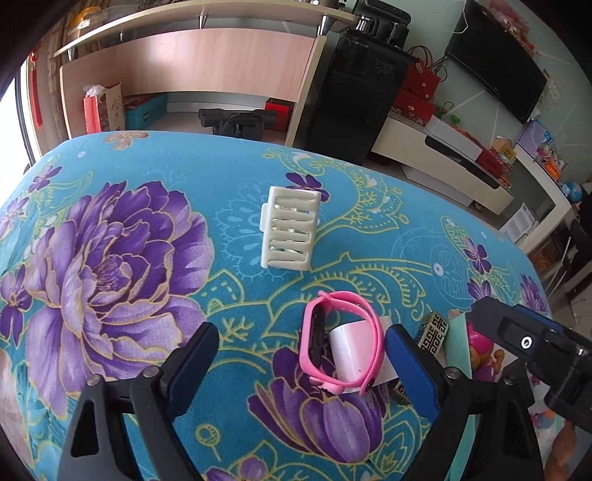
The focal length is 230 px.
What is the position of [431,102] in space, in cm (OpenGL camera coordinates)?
(84.8, 102.5, -101.5)

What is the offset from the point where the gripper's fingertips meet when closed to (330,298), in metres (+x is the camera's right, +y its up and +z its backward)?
(0.019, 0.012, -0.010)

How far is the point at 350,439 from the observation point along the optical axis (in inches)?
4.25

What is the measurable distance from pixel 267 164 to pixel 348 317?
6.63 inches

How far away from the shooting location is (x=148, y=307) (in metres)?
0.122

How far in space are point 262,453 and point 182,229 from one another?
16.4 cm

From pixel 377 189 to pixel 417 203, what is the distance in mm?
63

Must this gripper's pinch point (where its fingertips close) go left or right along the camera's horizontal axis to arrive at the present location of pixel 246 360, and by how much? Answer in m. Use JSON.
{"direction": "left", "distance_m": 0.032}

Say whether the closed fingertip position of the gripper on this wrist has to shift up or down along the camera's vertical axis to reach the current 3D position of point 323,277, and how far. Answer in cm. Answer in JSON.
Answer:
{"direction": "up", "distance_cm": 2.2}

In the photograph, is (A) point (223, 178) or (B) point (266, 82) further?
(B) point (266, 82)

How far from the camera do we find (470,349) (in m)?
0.130

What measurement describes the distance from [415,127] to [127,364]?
4.506ft

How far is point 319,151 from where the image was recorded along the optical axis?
1.075 meters

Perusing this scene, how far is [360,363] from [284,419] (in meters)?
0.055

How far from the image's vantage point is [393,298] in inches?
6.89

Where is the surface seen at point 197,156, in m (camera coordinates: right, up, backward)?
(-0.113, 0.115, -0.211)

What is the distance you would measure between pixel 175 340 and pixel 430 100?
5.012 ft

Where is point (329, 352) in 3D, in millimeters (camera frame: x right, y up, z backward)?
(19, -60, -140)

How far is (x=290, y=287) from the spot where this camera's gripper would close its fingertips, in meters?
0.032

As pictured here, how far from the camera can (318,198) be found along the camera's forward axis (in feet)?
0.437

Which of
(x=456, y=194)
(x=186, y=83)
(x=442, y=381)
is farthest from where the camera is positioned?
(x=456, y=194)

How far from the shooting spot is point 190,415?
0.094 metres

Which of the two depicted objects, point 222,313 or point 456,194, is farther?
point 456,194

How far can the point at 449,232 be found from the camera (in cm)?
24.7

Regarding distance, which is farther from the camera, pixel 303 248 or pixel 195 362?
pixel 303 248

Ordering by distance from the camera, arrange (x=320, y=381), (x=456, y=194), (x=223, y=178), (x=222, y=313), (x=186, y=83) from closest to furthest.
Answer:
(x=320, y=381)
(x=222, y=313)
(x=223, y=178)
(x=186, y=83)
(x=456, y=194)

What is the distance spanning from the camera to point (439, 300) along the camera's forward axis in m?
0.186
